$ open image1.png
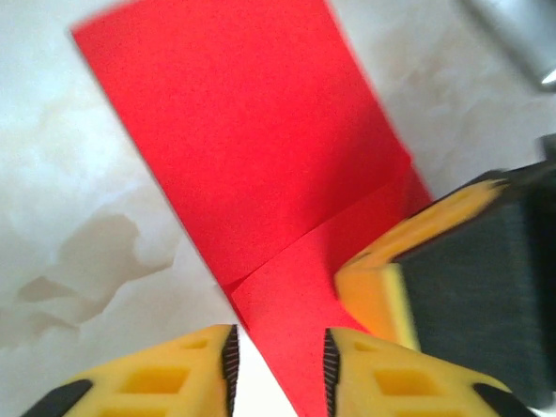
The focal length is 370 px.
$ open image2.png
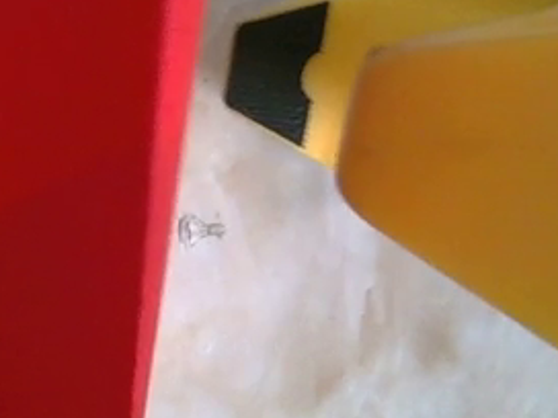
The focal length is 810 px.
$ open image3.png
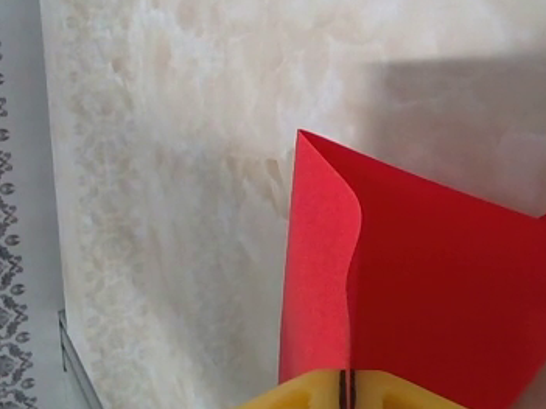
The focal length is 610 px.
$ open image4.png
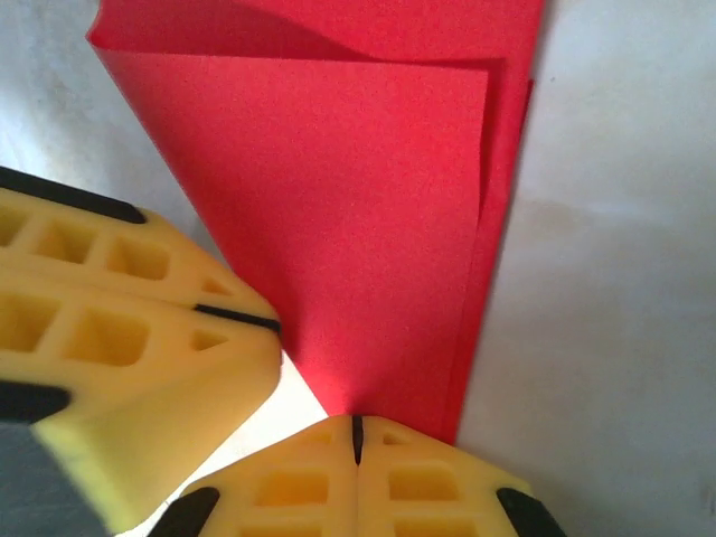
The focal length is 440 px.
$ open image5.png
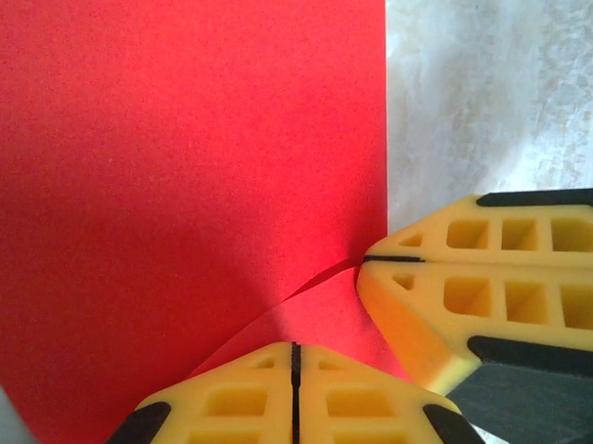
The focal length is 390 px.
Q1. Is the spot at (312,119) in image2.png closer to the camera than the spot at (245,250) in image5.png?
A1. No.

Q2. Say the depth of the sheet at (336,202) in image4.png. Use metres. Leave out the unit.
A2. 0.078

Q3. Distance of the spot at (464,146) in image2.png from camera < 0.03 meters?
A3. No.

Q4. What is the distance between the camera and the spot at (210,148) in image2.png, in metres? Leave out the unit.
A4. 0.167

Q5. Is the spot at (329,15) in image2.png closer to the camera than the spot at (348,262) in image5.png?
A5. No.

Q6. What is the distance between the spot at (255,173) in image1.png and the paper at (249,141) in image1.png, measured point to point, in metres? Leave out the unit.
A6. 0.012

